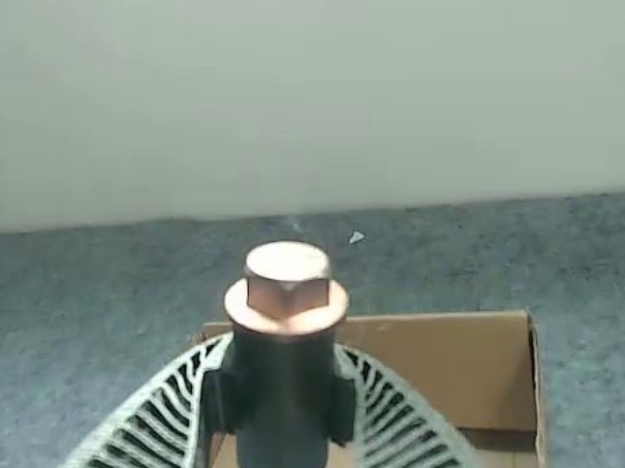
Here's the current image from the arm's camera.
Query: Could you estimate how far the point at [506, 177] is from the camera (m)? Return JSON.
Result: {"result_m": 0.387}
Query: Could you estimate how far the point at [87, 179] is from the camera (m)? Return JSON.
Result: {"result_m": 0.498}
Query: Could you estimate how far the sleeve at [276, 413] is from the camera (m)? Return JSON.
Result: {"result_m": 0.112}
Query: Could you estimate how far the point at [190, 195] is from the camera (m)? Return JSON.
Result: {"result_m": 0.476}
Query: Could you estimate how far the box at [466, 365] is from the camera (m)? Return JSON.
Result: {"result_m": 0.252}
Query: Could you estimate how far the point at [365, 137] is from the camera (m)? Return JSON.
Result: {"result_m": 0.399}
